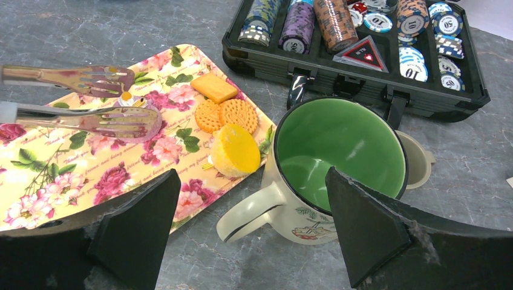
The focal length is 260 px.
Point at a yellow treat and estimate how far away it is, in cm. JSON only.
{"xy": [236, 152], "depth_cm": 25.8}
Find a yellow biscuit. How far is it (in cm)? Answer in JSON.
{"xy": [238, 113], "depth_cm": 30.3}
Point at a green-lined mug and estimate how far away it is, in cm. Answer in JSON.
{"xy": [332, 133], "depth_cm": 24.9}
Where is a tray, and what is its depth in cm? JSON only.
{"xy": [68, 168], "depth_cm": 27.6}
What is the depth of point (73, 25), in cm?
39.2
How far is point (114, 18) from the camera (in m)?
0.407
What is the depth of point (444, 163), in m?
0.321
